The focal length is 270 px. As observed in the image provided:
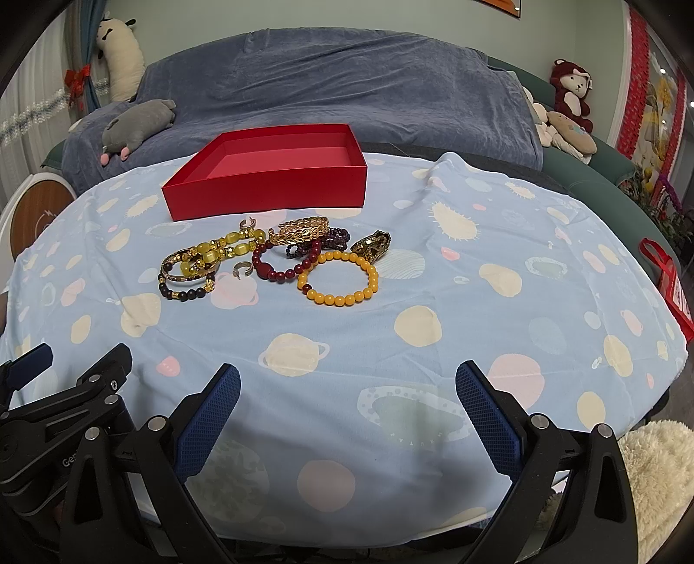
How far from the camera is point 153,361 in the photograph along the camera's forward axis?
15.2 cm

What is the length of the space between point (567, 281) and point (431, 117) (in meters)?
1.017

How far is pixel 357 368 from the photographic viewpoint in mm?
162

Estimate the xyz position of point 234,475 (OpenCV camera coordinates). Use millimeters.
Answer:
(-62, 99, 111)

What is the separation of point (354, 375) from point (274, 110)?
1.177 metres

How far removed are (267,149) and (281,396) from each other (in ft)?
1.479

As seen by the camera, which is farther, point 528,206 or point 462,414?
point 528,206

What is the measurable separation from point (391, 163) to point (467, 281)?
0.913ft

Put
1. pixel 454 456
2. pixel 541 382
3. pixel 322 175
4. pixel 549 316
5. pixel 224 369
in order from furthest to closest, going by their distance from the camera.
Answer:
pixel 322 175, pixel 549 316, pixel 541 382, pixel 454 456, pixel 224 369

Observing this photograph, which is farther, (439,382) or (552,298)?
(552,298)

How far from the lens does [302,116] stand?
0.844m

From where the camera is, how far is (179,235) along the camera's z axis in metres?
0.256

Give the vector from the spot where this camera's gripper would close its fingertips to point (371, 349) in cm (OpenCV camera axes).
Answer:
(1.4, 0.1, 4.2)

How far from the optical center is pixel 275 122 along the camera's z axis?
2.682ft

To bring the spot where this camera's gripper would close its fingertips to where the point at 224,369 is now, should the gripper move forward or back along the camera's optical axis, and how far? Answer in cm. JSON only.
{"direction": "back", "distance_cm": 2.8}

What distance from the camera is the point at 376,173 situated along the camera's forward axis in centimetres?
37.3

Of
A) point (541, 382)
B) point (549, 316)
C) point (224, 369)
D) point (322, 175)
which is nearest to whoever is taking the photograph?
point (224, 369)

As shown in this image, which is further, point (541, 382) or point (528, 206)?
point (528, 206)

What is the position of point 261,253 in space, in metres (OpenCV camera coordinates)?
(-0.079, -0.035, 0.235)

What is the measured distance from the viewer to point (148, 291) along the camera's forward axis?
0.649 feet

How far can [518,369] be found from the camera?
6.26 inches

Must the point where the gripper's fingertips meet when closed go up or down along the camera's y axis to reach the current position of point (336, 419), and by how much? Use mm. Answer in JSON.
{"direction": "down", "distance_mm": 35}

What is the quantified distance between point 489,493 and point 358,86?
4.543 feet

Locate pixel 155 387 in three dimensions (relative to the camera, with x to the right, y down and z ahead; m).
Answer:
(-0.131, 0.064, 0.139)

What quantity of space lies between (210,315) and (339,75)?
1311 mm

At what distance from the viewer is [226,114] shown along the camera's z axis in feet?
3.286

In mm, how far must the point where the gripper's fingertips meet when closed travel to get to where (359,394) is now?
32
